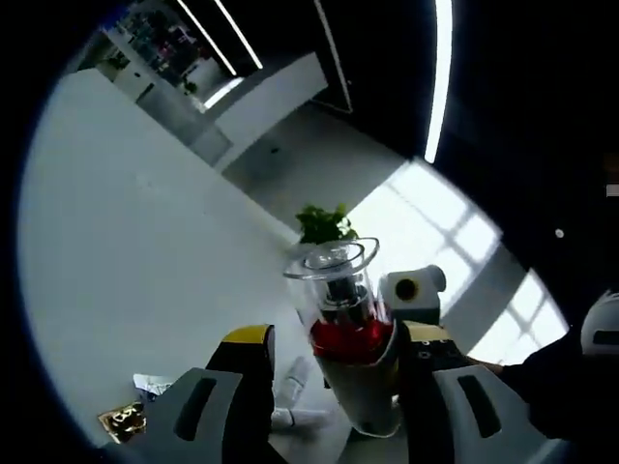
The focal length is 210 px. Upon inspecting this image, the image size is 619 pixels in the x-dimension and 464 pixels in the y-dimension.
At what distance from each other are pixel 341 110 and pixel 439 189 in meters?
1.940

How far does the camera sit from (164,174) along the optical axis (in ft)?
1.280

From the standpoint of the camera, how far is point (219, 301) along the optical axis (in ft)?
0.959

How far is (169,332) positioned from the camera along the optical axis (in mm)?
161

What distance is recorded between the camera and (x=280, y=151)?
290.4 centimetres

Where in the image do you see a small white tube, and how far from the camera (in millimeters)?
[290,382], 233 millimeters

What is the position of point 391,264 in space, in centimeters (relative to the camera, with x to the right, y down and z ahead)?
(70.2, 30.2, 230.7)

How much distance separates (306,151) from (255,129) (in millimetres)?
828

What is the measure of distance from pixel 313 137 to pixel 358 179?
1.028 m

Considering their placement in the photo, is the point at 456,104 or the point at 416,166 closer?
the point at 456,104

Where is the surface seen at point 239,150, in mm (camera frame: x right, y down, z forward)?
(-1240, -1195, 2403)

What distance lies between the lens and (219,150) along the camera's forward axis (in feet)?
5.004

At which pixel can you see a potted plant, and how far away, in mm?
(324, 222), 1026 mm

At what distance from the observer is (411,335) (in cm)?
8.7

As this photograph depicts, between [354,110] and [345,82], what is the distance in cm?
57.3

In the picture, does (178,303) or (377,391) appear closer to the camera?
(377,391)

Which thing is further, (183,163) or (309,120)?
(309,120)

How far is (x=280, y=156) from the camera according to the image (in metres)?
2.883

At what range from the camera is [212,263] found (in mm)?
358
